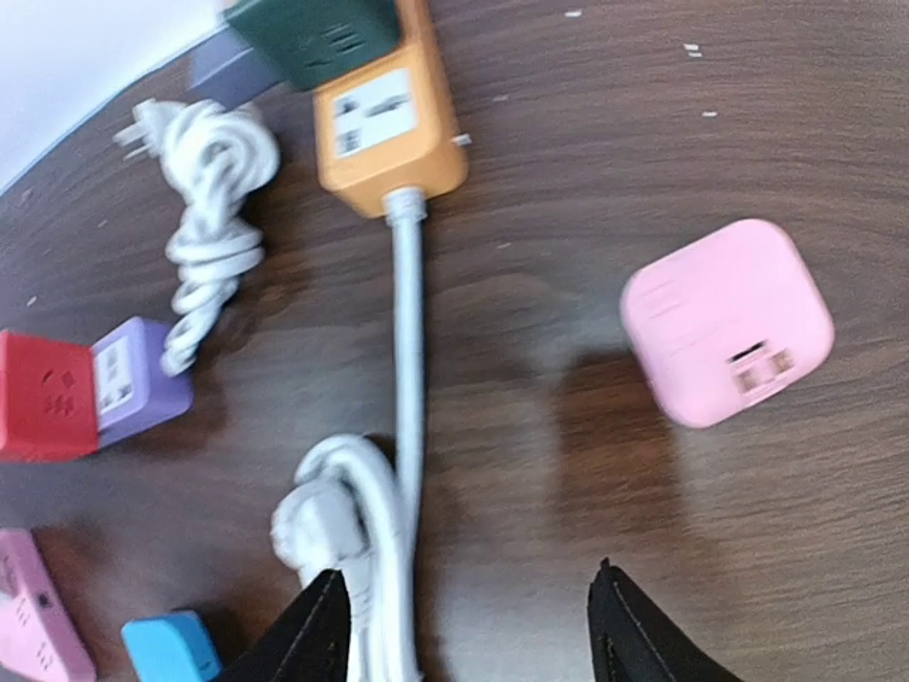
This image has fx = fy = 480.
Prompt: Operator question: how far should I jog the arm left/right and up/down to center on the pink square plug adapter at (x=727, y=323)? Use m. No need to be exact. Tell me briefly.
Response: 0.08 m right and 0.04 m up, then it's aligned.

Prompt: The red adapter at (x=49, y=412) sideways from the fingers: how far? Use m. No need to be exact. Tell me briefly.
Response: It comes to 0.21 m left.

